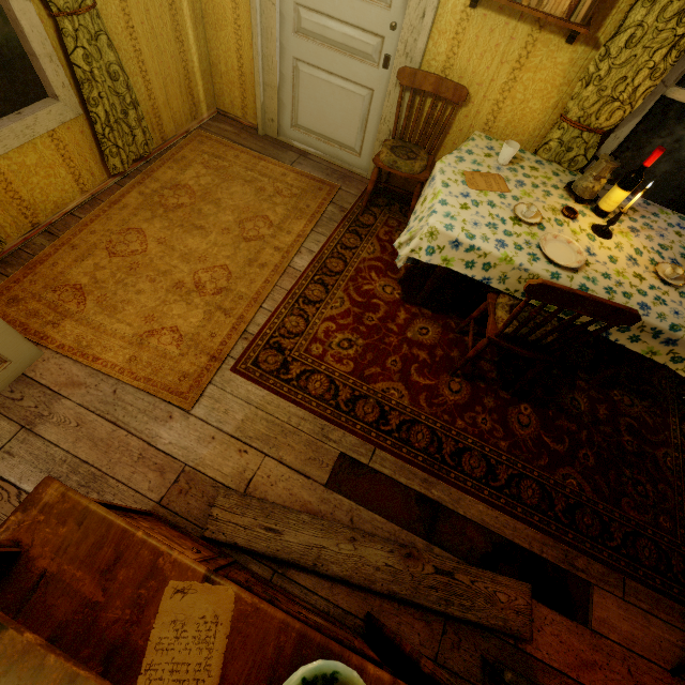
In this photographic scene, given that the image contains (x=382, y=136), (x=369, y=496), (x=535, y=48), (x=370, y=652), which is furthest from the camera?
(x=382, y=136)

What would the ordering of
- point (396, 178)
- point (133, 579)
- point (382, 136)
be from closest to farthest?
point (133, 579)
point (382, 136)
point (396, 178)

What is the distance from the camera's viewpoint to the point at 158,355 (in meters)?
2.32

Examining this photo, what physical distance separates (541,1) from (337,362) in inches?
99.8

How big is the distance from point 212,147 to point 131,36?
0.98 meters

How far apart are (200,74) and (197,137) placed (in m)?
0.57

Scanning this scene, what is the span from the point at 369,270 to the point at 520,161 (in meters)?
1.41

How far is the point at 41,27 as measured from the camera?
6.95 feet

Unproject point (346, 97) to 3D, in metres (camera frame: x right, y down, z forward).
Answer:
(0.03, -2.28, 3.19)

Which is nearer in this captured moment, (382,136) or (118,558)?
(118,558)

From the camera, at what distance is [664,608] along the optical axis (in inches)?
80.0

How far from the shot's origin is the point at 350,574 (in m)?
1.84

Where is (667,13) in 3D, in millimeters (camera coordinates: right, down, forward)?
(1832, -1856, 1932)

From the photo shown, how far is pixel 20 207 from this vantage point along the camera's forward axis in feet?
8.14

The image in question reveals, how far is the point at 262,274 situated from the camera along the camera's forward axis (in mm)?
2795

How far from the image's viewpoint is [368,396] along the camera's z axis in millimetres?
2408

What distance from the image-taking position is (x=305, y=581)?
6.02ft

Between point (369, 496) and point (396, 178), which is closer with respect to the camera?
point (369, 496)

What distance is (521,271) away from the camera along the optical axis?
6.91 ft

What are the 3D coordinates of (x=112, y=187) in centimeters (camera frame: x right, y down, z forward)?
(-204, -137, 304)

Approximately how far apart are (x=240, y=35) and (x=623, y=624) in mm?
5223

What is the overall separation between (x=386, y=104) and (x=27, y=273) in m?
3.17
